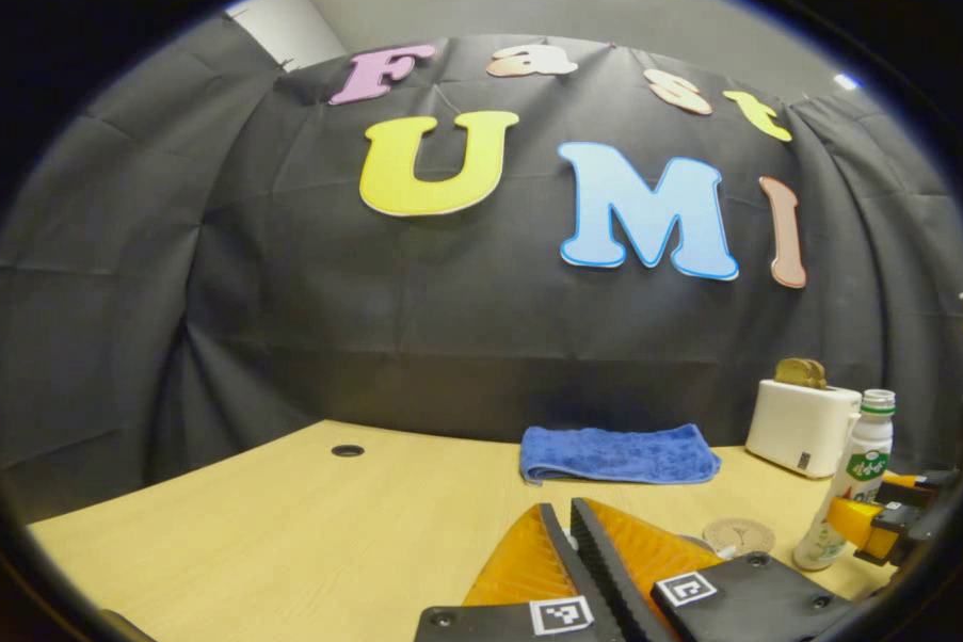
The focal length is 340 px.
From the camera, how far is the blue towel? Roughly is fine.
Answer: around 49 cm
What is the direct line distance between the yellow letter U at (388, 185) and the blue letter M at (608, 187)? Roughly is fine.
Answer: around 48 cm
